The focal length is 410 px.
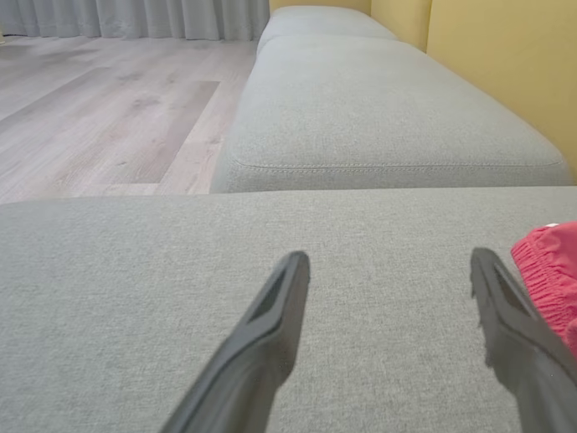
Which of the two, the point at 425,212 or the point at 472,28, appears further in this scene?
the point at 472,28

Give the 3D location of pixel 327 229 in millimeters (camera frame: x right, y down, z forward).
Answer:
(33, 10, 345)

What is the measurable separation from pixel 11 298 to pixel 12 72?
2679mm

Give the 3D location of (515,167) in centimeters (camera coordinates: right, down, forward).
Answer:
(33.5, -7.6, 55.7)

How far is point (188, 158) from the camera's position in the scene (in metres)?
1.46

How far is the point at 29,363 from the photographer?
0.25 m

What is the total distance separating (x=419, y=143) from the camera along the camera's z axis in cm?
58.6

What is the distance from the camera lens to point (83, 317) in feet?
0.91

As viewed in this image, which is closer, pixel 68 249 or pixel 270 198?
pixel 68 249

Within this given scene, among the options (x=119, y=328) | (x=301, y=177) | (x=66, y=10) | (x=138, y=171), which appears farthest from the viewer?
(x=66, y=10)

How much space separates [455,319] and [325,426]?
0.10 meters

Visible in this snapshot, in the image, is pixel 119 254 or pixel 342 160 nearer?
pixel 119 254

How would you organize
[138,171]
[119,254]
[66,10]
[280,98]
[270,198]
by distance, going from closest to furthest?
[119,254] < [270,198] < [280,98] < [138,171] < [66,10]

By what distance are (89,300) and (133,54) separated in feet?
10.06

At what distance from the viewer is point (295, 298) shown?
93 millimetres

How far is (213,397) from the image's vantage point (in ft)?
0.23

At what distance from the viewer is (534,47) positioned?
0.74 metres

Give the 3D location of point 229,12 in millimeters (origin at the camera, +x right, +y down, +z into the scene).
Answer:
(-452, -1632, 3489)

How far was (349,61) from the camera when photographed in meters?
0.99

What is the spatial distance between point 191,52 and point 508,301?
3282 mm

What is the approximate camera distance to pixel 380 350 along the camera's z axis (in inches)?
8.83

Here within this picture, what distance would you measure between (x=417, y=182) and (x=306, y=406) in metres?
0.42

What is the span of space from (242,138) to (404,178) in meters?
0.25
